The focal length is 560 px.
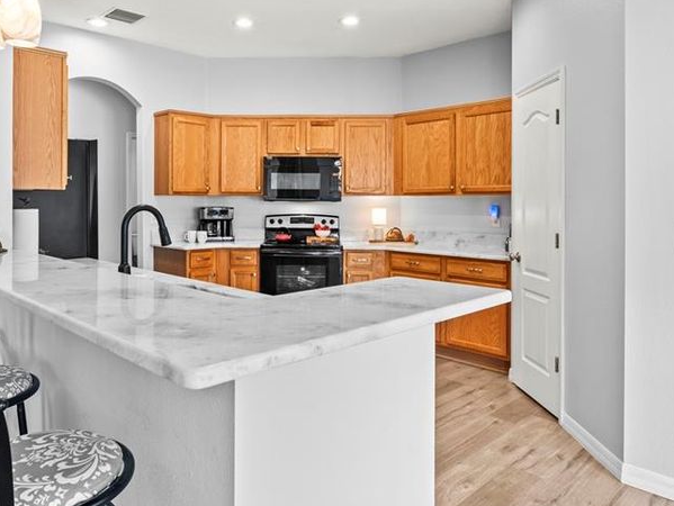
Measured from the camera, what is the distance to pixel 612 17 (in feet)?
8.65

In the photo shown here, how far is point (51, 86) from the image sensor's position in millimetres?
2948

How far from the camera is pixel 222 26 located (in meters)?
4.55

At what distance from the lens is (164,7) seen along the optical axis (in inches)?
159

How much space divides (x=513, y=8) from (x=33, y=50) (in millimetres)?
3184

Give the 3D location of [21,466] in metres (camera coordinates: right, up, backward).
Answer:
(-0.71, -0.48, -1.28)

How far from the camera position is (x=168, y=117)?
16.8 feet

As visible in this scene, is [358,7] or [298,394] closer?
[298,394]

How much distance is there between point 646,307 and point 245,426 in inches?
83.0

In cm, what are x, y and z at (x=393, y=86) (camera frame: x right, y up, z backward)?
(57, 172, -567)

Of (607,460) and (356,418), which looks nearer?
(356,418)

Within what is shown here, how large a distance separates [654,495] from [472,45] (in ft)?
12.5

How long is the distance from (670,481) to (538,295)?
125cm

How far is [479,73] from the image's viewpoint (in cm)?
503

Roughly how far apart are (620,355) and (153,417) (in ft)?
7.17

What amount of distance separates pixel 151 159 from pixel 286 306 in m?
4.42

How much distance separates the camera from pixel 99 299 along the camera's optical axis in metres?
1.45

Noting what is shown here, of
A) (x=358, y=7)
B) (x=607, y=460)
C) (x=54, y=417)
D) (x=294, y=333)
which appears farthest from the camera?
(x=358, y=7)

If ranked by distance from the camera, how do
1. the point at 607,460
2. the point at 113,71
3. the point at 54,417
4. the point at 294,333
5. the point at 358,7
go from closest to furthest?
1. the point at 294,333
2. the point at 54,417
3. the point at 607,460
4. the point at 358,7
5. the point at 113,71

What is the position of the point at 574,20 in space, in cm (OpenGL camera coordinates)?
(127, 125, -300)

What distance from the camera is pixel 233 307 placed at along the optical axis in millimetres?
1346

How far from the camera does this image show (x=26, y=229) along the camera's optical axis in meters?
2.83
